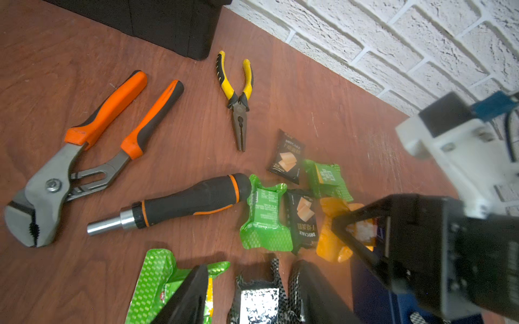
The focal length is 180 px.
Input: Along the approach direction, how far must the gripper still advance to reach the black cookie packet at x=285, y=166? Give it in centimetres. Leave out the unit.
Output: 18
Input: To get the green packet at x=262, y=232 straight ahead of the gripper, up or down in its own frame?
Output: down
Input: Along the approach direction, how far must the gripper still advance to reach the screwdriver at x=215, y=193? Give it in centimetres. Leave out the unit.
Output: 10
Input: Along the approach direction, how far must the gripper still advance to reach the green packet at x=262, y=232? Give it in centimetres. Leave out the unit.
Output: 9
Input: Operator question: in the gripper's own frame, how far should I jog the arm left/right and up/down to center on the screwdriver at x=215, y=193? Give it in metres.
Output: left 0.04, down 0.02
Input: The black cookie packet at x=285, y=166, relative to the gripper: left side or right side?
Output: right
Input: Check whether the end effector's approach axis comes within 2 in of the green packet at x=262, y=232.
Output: Nope.
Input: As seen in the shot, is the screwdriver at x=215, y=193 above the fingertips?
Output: Yep.
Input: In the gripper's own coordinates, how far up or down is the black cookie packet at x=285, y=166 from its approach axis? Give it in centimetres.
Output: down 3
